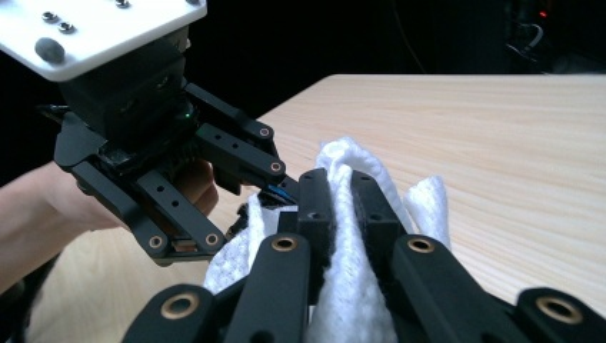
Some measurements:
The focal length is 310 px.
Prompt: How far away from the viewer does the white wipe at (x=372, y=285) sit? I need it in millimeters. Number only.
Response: 72

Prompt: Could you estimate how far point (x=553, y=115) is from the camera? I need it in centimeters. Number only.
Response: 30.9

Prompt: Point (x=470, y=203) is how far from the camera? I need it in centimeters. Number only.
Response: 25.3

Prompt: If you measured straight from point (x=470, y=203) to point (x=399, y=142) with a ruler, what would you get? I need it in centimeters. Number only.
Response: 12.7

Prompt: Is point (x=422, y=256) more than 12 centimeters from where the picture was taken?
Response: no

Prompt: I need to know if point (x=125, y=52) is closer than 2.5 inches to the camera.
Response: no

